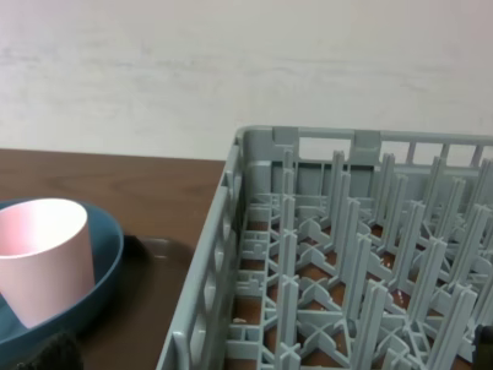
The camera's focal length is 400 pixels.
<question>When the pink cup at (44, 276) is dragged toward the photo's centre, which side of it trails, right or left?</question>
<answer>left</answer>
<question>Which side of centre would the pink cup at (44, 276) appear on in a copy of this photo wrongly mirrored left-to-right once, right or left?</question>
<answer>right</answer>
